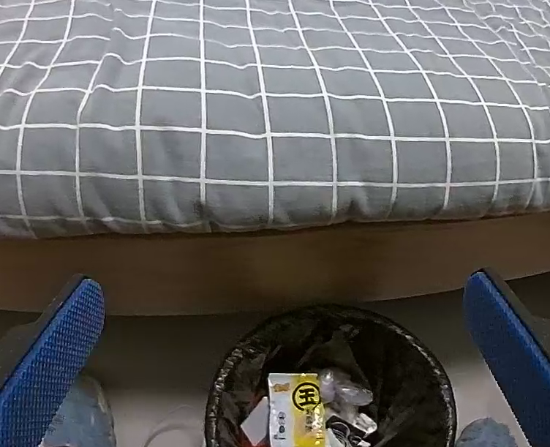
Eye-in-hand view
Question: is the trash bin located at (331,430) behind the bed located at (242,57) depth-wise
Answer: Yes.

Question: Please tell me the depth of the point at (367,7) as seen from the camera. I need it in centimetres. Number only.
Answer: 45.8

Question: The point at (227,10) closer than 76 cm to the lens?
Answer: Yes.

Question: If I'm looking through this camera, how far away is the point at (316,183) (centimetres)? Number only.
Answer: 33.5

Question: Depth reading at the point at (113,422) (centimetres)? Number only.
Answer: 65.9

